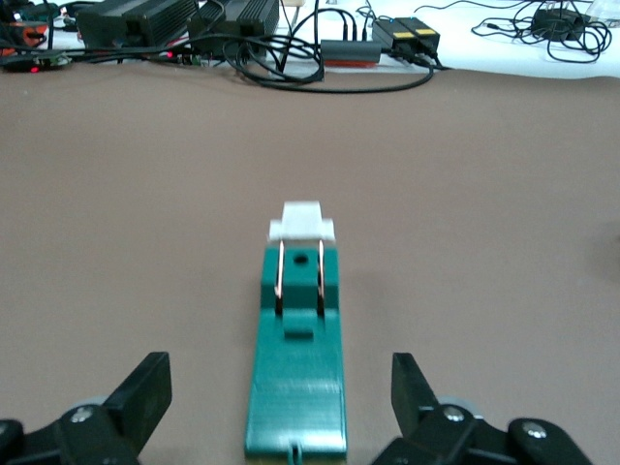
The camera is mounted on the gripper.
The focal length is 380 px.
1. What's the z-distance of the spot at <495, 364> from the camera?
8.3 in
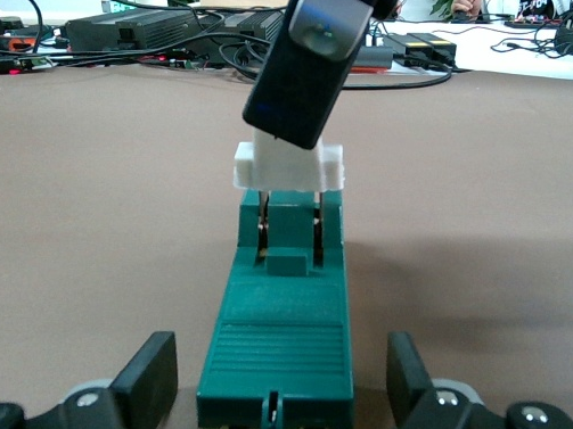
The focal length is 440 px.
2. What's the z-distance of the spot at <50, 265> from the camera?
8.9 in
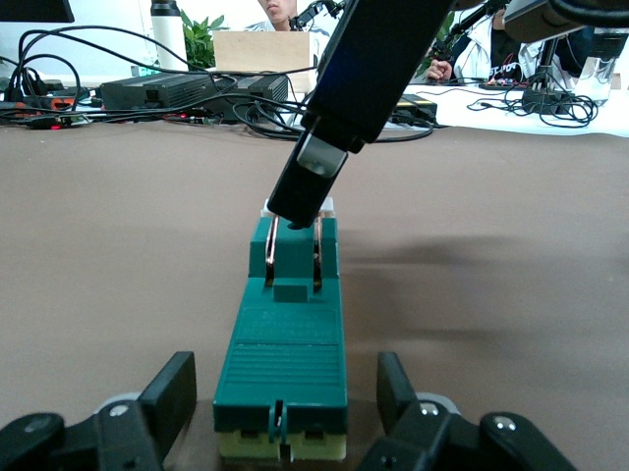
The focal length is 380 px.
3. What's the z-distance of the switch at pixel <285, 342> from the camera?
5.6 in
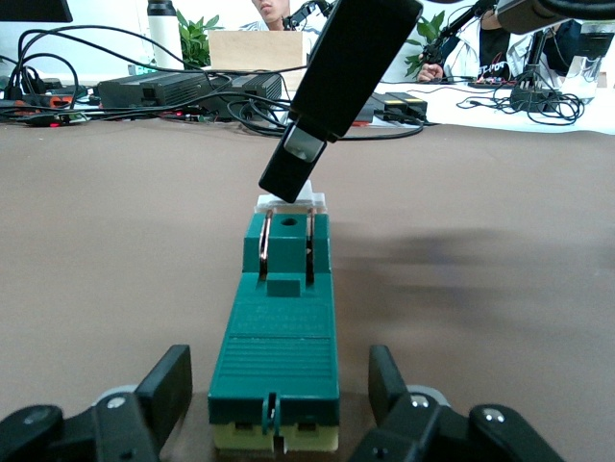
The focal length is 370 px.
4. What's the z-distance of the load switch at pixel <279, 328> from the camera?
5.8 in
